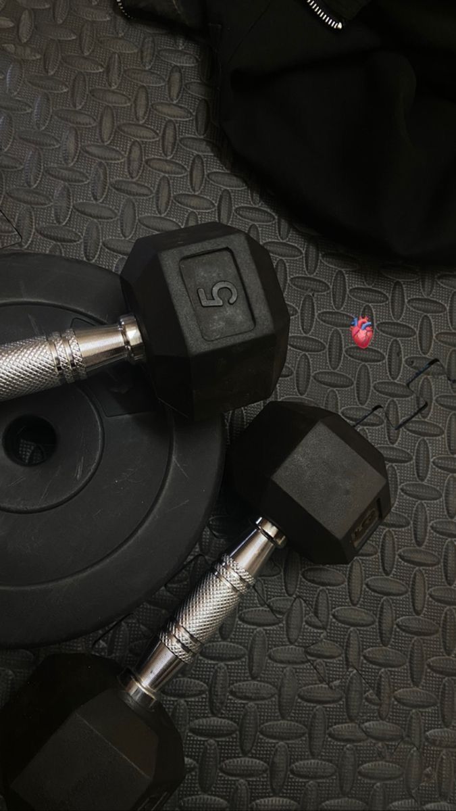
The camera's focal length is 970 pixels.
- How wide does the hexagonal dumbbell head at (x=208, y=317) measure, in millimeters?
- 94 mm.
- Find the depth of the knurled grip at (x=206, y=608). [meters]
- 0.538 m.
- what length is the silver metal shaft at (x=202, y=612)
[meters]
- 0.125 m.
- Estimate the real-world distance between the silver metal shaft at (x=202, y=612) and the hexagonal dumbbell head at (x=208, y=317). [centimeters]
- 16.7 cm.
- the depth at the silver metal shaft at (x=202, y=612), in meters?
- 0.538 m.
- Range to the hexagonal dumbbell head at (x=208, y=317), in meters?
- 0.489 m.
